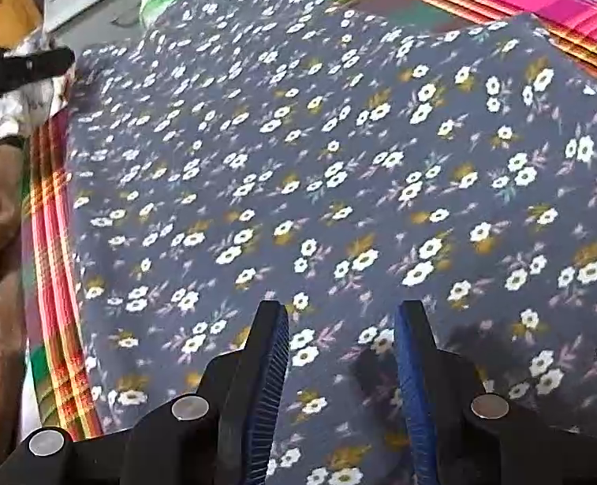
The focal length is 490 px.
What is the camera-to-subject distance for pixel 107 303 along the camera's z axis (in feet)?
0.633

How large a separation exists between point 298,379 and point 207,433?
75mm

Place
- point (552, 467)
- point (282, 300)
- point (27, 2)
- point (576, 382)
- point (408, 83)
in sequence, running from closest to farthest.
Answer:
1. point (552, 467)
2. point (576, 382)
3. point (282, 300)
4. point (408, 83)
5. point (27, 2)

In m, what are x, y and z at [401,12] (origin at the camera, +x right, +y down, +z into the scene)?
(0.063, -0.145, 0.277)

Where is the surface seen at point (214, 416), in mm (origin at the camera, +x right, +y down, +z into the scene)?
(-15, 31, 82)

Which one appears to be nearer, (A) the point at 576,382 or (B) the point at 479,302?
(A) the point at 576,382

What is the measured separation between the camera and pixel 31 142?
34.3 cm

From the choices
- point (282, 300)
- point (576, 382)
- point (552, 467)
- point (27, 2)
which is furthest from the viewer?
point (27, 2)

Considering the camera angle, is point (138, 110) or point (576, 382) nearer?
point (576, 382)

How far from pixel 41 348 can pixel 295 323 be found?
0.425 ft

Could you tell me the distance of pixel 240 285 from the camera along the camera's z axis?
7.21 inches

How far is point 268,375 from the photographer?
3.84 inches

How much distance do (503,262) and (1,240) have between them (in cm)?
81.1

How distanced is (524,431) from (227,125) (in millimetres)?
213

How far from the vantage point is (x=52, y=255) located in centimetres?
24.3

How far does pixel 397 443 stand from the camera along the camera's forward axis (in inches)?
5.11

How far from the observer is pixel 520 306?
13.7 cm

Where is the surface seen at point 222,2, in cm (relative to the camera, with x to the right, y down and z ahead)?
(-6.2, -18.2, 33.8)

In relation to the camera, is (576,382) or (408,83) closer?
(576,382)

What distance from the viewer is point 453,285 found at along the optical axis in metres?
0.150

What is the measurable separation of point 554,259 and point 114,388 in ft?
0.518

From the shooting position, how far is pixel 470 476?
0.068 meters

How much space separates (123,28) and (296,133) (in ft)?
3.616
